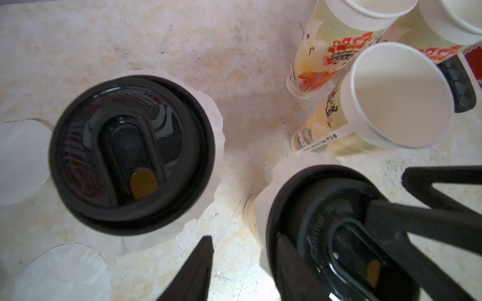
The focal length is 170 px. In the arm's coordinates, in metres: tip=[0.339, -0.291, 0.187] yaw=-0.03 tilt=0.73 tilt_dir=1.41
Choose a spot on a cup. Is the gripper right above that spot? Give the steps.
Cup: pixel (390, 85)
Going straight down, the gripper lands at: (231, 213)
Gap right in the image ≈ 0.155 m
Gap up in the image ≈ 0.125 m
Image right, in the arm's axes = (cos(yaw), sin(yaw)) = (cos(-0.03), sin(-0.03)) = (1.000, -0.030)
Image up, in the arm's axes = (-sin(yaw), cos(yaw)) = (0.030, 1.000)
Move = gap right * image right + gap up * image up = 0.155 * (1.000, -0.030) + 0.125 * (0.030, 1.000) = (0.159, 0.120) m
Goal = tip + move = (0.339, -0.291) + (0.159, 0.120) = (0.498, -0.171) m
Length of the move = sqrt(0.159^2 + 0.120^2) = 0.199 m
Lined up (within 0.02 m)? 0.199 >= 0.02, so no
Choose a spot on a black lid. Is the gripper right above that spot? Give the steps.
Black lid: pixel (131, 155)
Going straight down, the gripper lands at: (231, 213)
Gap right in the image ≈ -0.060 m
Gap up in the image ≈ 0.044 m
Image right, in the arm's axes = (cos(yaw), sin(yaw)) = (cos(-0.03), sin(-0.03)) = (1.000, -0.030)
Image up, in the arm's axes = (-sin(yaw), cos(yaw)) = (0.030, 1.000)
Move = gap right * image right + gap up * image up = -0.060 * (1.000, -0.030) + 0.044 * (0.030, 1.000) = (-0.059, 0.046) m
Goal = tip + move = (0.339, -0.291) + (-0.059, 0.046) = (0.280, -0.245) m
Length of the move = sqrt((-0.059)^2 + 0.046^2) = 0.075 m
Lined up (within 0.02 m)? 0.075 >= 0.02, so no
